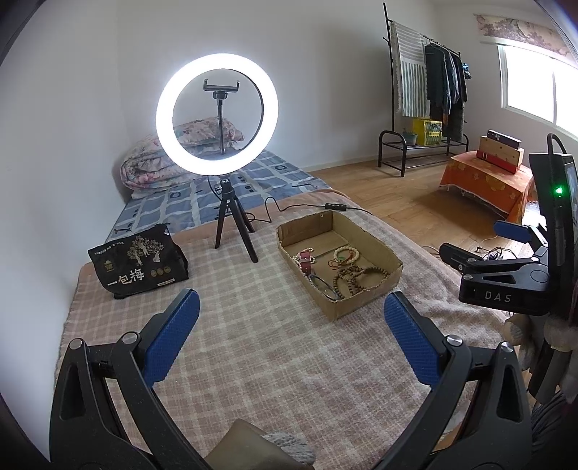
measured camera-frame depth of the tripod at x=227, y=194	49.5 cm
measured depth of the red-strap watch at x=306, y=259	42.7 cm
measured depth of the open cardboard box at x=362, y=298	34.8 cm
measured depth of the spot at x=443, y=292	37.1 cm
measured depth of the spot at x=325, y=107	177.2 cm
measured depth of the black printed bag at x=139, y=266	43.1 cm
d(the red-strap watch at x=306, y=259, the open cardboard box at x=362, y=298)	13.4 cm
